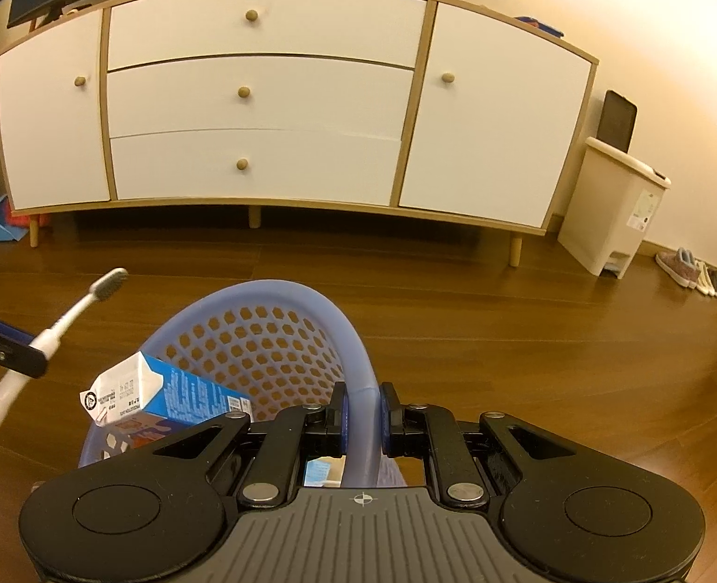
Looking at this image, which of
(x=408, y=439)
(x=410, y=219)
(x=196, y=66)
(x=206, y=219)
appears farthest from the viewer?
(x=410, y=219)

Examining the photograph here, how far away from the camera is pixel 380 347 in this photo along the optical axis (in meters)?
0.536

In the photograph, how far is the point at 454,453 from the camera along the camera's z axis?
2.65 inches

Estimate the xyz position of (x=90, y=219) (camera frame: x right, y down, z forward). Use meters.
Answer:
(-0.728, -0.204, 0.710)

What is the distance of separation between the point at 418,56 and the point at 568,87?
0.342m

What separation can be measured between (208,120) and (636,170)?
1.084 meters

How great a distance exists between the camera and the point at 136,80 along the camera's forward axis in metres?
0.455

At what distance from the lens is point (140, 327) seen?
47.1cm

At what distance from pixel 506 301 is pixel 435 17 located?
1.974 feet

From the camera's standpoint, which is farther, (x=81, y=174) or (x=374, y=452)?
(x=81, y=174)

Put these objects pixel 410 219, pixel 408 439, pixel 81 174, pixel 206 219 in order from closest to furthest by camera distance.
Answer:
pixel 408 439, pixel 81 174, pixel 206 219, pixel 410 219

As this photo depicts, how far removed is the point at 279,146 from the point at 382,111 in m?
0.201

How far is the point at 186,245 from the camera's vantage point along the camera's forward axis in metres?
0.674

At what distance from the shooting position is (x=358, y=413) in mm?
115

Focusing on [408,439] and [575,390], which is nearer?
[408,439]

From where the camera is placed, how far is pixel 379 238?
824mm

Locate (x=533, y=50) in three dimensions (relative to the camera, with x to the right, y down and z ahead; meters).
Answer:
(0.345, -0.484, 0.491)

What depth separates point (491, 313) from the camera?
656mm

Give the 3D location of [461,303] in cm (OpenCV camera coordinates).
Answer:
(20.8, 2.3, 66.8)

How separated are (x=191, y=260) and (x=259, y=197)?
7.39 inches

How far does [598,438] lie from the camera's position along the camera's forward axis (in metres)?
0.431

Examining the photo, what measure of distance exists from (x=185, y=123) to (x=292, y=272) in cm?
36.7

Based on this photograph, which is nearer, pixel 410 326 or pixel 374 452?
pixel 374 452
